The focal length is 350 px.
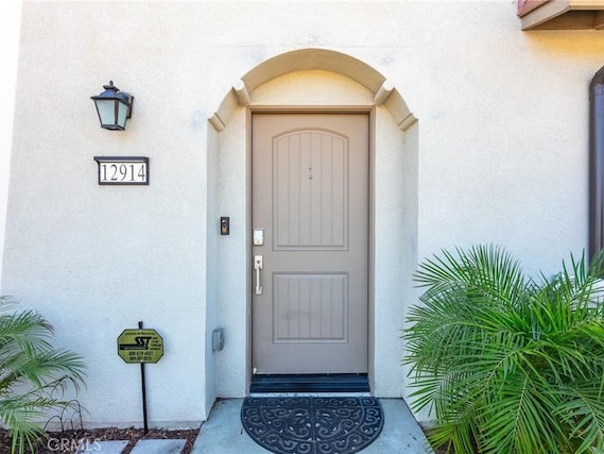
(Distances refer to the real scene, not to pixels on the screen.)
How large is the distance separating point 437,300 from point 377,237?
2.83ft

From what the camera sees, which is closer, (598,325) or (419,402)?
(598,325)

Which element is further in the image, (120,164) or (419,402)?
(120,164)

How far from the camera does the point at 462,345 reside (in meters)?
1.68

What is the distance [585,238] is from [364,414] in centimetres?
206

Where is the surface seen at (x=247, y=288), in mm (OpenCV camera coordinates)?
(-441, 499, 2818)

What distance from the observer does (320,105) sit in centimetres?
277

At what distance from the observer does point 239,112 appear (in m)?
2.76

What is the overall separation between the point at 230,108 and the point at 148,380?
2.10 metres

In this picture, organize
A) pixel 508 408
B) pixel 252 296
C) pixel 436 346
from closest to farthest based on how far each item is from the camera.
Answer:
pixel 508 408 < pixel 436 346 < pixel 252 296

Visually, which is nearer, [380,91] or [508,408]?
[508,408]

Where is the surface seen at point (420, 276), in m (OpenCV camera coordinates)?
(0.83, 0.34, 2.40)

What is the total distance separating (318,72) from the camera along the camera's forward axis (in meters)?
2.74

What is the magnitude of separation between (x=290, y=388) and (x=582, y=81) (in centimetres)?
320

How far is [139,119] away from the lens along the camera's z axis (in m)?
2.45

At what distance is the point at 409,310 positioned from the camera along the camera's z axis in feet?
8.65

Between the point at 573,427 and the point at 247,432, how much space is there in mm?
1890

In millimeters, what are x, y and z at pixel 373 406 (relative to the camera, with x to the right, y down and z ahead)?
(551, 1388, 2680)

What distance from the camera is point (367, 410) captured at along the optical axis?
263 cm

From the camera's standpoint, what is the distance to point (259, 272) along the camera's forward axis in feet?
9.59

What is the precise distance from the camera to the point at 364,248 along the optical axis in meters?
2.93

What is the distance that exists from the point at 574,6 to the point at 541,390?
2.26 m

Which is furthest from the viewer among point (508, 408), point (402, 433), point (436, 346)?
point (402, 433)
